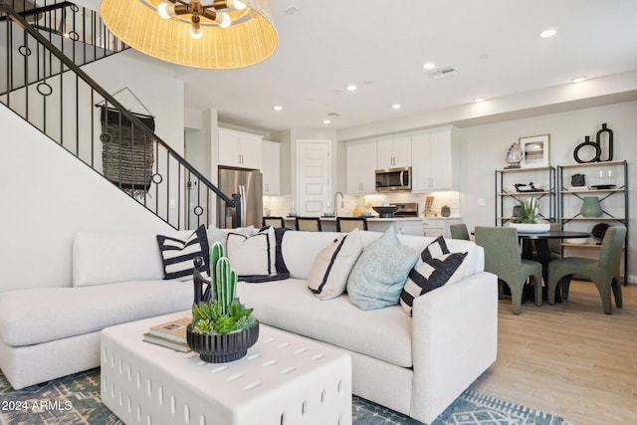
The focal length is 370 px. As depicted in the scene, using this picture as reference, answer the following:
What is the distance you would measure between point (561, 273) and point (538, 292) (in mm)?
321

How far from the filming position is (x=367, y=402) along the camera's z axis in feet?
6.52

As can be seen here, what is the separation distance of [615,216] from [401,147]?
141 inches

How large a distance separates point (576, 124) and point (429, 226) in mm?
2750

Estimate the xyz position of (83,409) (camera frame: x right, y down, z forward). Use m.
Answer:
(-1.19, 0.99, 1.89)

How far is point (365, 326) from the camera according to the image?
1927 millimetres

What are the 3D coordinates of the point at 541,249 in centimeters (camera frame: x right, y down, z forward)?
(247, 41, 414)

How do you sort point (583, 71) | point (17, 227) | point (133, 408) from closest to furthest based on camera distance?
point (133, 408)
point (17, 227)
point (583, 71)

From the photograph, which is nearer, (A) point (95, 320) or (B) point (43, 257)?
(A) point (95, 320)

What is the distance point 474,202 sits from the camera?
273 inches

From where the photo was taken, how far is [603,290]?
3691 millimetres

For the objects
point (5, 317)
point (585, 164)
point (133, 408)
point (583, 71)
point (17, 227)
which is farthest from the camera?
point (585, 164)

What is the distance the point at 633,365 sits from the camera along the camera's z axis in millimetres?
2479

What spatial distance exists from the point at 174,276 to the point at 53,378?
3.63ft

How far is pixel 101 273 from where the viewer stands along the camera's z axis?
2850 mm

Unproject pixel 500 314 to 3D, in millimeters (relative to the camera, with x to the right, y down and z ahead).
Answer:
(1813, 1013, 3738)

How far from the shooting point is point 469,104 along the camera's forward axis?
6.26 m

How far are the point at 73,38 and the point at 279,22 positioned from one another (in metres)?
2.57

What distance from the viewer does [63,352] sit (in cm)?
216

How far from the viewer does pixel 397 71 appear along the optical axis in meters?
4.78

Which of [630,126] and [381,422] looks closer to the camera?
[381,422]

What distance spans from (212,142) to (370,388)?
18.4 feet

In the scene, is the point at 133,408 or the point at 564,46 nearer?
the point at 133,408
